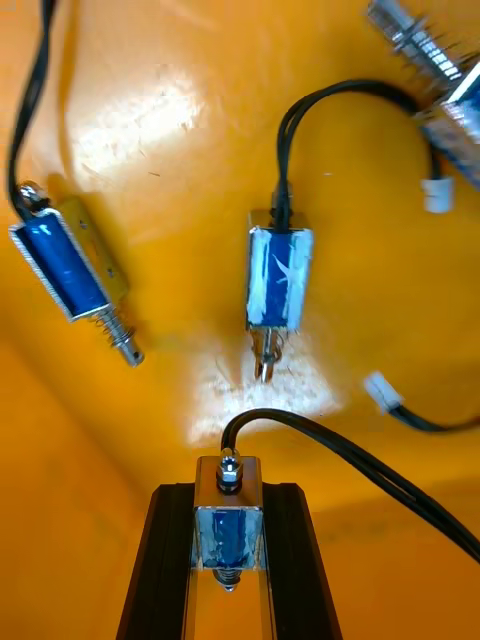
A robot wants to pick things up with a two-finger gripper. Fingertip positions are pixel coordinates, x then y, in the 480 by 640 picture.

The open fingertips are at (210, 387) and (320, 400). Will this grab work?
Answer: No

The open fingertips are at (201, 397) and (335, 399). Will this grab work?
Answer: No

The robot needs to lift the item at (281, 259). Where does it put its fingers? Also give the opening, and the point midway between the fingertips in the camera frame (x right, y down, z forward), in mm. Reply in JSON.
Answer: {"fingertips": [[208, 281], [339, 286]], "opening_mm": 38, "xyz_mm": [12, -8, 113]}

